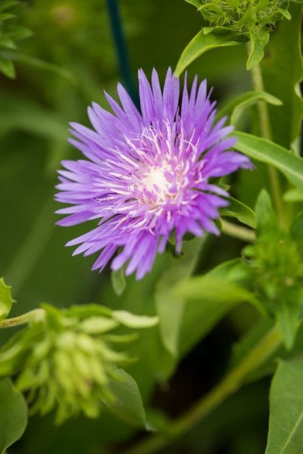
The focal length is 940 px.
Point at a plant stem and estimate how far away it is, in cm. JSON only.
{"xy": [268, 135], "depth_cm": 35.6}
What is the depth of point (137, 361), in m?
0.403
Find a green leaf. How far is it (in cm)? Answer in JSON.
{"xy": [174, 301], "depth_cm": 35.4}
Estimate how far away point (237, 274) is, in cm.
29.3
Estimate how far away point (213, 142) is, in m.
0.290
